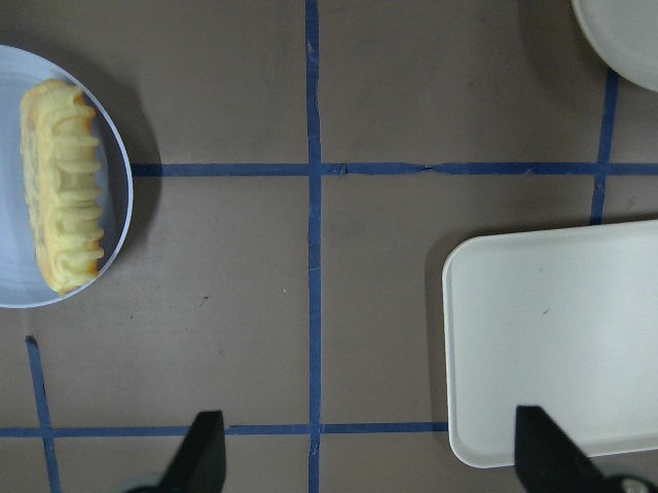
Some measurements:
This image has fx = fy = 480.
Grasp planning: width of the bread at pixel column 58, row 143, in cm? 5.2 centimeters.
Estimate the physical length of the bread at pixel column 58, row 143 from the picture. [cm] 15.1 centimeters.
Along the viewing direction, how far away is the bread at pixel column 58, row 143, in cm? 31.7 centimeters.
